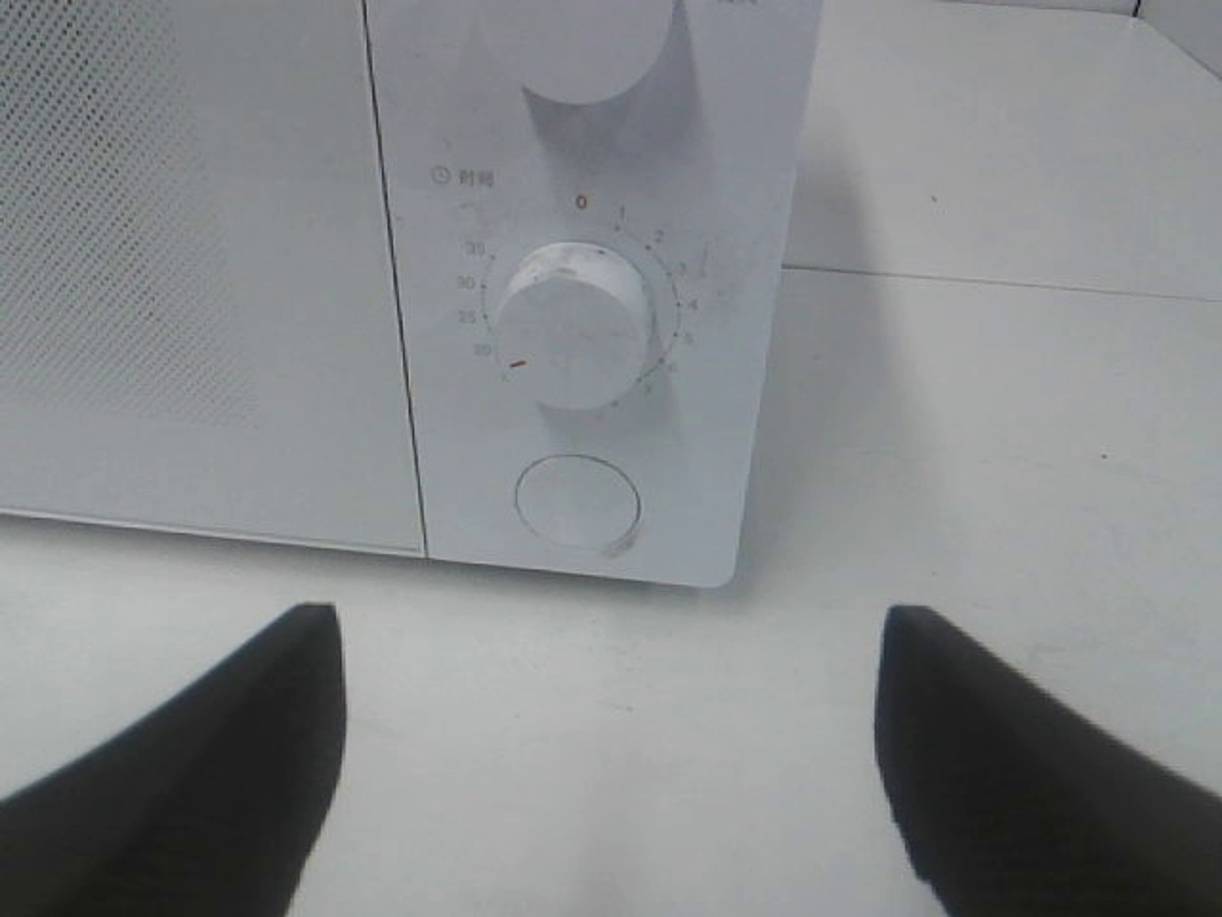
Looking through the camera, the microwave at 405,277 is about 9 inches away.
